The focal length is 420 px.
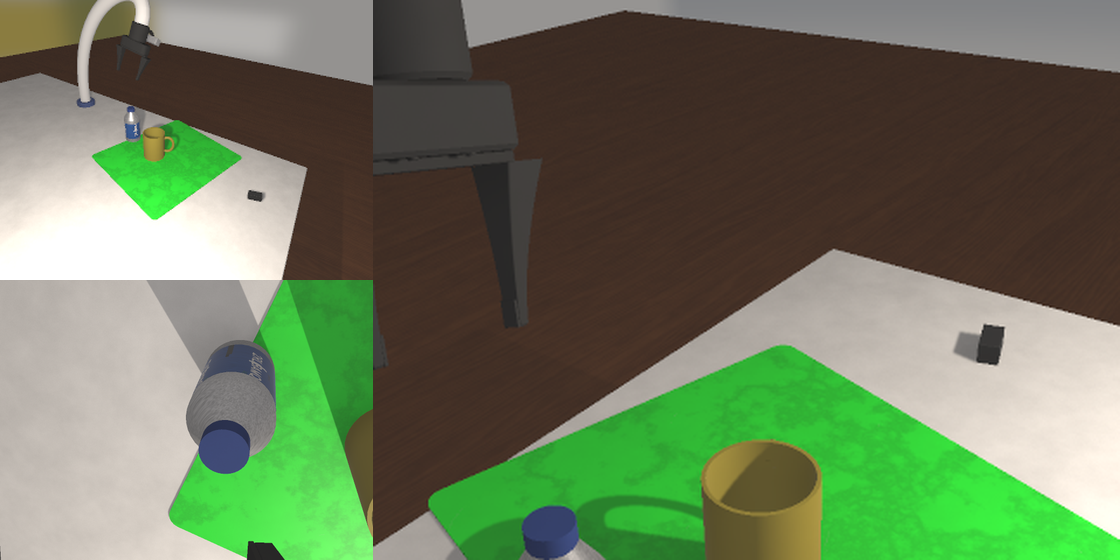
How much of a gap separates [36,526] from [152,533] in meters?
0.15

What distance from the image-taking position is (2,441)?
1.508ft

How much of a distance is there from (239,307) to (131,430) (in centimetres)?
15.9

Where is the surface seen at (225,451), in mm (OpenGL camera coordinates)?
(23, -18, -251)

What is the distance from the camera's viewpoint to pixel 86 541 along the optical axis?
50.1 cm

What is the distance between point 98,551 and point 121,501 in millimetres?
85

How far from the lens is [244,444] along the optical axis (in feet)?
0.81

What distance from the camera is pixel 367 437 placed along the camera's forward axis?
34.2 centimetres

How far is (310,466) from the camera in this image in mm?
404

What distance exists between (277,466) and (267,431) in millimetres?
141

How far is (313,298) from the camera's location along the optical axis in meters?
0.34

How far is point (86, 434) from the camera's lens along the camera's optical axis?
0.44m

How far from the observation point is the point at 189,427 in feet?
0.96

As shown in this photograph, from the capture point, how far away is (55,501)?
0.48m

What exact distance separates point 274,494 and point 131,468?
148 millimetres

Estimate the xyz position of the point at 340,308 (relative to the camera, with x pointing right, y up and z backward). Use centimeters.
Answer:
(12.1, 8.8, -34.1)

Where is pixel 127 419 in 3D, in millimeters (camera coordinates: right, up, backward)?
(-59, 0, -420)
